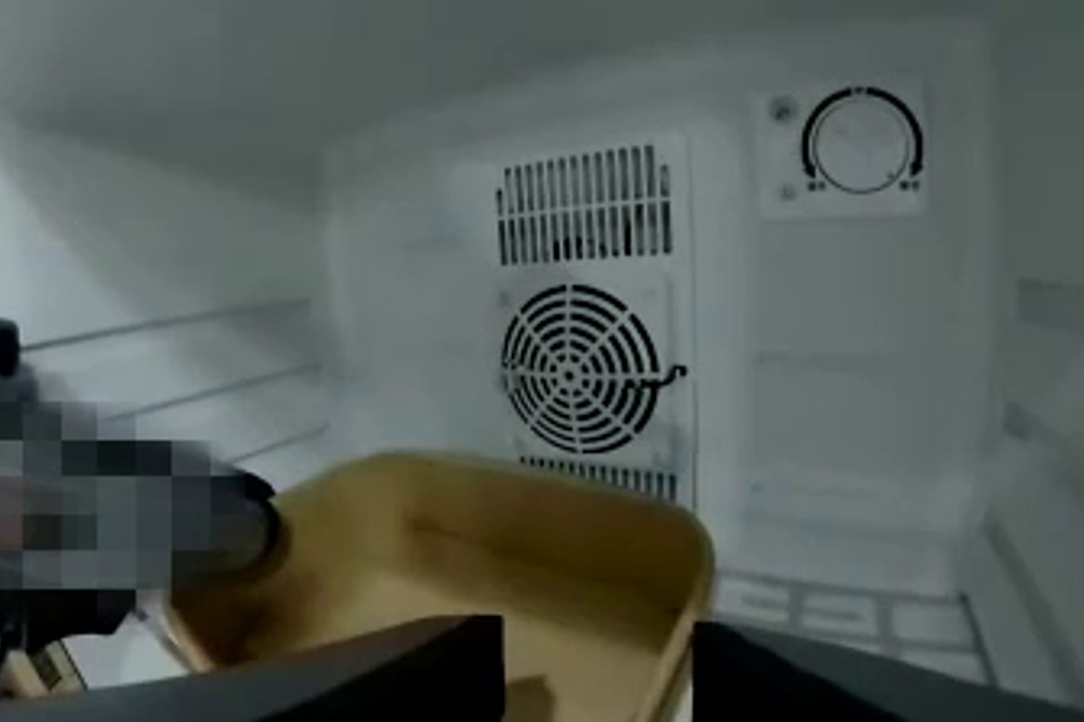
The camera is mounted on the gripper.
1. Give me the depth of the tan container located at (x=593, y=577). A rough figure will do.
Estimated at 15cm.
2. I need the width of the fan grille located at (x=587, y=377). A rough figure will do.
About 8cm.
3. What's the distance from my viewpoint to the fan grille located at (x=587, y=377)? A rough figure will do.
Its depth is about 22cm.
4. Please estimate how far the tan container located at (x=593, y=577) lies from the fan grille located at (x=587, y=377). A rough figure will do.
approx 10cm
